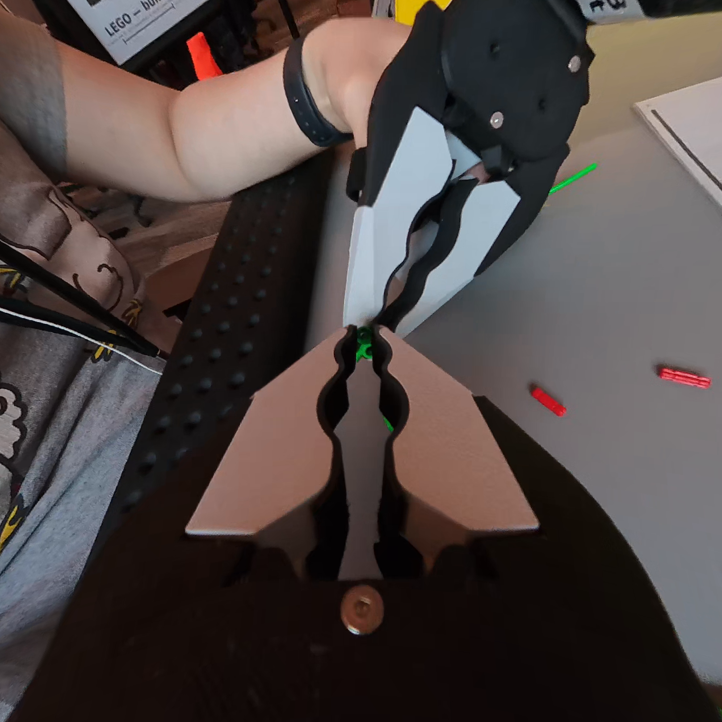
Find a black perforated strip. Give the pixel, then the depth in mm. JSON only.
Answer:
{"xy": [218, 348], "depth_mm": 229}

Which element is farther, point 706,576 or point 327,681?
point 706,576

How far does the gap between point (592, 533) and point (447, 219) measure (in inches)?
5.47

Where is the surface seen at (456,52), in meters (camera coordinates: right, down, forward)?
(0.036, -0.114, 0.131)

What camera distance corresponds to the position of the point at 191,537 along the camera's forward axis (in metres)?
0.064

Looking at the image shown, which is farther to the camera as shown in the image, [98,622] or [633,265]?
[633,265]

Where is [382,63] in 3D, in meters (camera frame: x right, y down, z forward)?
(0.011, -0.144, 0.173)

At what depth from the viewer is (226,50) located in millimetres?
1890

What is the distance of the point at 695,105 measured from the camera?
8.67 inches

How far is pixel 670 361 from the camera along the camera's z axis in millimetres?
152

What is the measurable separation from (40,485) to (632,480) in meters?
0.303

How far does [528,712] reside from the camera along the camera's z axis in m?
0.041

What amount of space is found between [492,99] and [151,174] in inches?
12.71

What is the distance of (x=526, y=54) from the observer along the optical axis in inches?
5.46

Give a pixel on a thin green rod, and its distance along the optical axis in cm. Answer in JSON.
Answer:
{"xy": [573, 178], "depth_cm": 21.2}

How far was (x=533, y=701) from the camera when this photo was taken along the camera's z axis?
0.137 ft

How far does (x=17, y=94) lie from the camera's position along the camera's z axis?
0.272 meters

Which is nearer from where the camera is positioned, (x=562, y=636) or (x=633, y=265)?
(x=562, y=636)

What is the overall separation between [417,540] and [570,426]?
0.372ft
